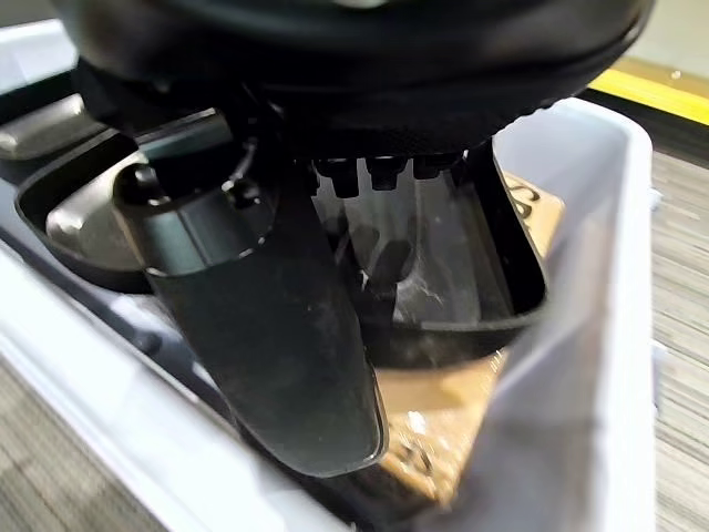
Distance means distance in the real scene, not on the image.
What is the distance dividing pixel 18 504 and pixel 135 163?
0.689 m

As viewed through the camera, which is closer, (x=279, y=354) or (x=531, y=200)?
(x=279, y=354)

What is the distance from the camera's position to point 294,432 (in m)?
0.084

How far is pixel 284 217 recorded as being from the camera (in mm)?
62

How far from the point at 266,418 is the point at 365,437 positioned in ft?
0.106

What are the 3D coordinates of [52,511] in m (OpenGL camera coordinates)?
(-0.424, -0.333, -0.462)

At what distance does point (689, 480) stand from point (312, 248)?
32.71 inches

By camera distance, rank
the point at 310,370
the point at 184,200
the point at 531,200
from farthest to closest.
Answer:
1. the point at 531,200
2. the point at 310,370
3. the point at 184,200

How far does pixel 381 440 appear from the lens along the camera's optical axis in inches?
4.12

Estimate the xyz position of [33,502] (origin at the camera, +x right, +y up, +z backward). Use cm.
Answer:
(-45.7, -32.5, -46.7)

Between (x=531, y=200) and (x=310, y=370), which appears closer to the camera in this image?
(x=310, y=370)

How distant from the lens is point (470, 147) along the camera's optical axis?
7.1 cm

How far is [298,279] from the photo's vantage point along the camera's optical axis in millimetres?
66

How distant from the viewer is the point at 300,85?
52 millimetres

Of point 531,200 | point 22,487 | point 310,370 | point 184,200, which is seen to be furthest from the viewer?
point 22,487

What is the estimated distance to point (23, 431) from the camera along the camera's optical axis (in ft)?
1.753

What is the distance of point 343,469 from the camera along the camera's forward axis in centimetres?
9.9

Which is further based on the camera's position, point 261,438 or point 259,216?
point 261,438

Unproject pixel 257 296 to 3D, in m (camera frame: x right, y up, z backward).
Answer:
(-0.018, -0.004, -0.062)

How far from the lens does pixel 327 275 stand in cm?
7.4

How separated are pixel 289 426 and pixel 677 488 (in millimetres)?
786

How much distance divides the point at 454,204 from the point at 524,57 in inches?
7.68
